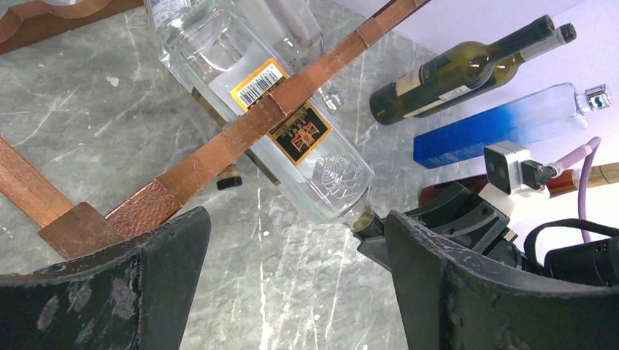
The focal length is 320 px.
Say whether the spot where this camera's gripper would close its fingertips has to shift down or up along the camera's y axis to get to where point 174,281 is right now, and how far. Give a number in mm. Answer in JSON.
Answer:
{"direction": "down", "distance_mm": 20}

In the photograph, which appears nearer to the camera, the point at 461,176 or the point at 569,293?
the point at 569,293

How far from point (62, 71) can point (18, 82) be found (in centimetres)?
3.9

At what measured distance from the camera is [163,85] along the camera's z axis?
389 millimetres

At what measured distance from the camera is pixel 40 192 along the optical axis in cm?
10.5

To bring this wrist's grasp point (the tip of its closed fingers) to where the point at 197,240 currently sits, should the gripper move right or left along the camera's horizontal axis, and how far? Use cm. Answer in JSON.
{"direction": "left", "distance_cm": 4.1}

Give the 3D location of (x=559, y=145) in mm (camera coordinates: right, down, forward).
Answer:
(562, -71, 697)

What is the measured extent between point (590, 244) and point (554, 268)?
0.034m

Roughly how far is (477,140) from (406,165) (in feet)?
0.451

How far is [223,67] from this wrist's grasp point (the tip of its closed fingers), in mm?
153

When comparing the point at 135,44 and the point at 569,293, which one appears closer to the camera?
the point at 569,293

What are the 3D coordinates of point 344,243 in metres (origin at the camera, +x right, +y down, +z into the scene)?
(0.057, 0.105, 0.503)

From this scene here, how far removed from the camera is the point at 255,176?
437 mm

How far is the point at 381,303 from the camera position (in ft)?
1.713

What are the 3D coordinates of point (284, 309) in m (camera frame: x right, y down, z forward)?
(-0.033, 0.177, 0.420)

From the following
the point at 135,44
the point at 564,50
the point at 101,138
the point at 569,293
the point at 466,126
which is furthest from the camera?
the point at 564,50

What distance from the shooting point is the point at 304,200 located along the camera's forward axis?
258mm

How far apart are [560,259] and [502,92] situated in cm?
65.9

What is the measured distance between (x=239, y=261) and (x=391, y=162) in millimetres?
359

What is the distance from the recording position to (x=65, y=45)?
336 mm

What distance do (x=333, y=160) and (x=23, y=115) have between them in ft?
1.006

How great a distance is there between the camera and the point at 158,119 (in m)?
0.377

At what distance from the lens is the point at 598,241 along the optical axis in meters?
0.264

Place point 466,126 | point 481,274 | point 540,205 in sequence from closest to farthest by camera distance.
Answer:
1. point 481,274
2. point 540,205
3. point 466,126

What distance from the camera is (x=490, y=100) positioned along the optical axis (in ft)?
2.707

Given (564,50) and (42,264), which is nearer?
(42,264)

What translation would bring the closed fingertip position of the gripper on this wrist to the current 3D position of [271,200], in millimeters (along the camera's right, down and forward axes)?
(-46, 16, 294)
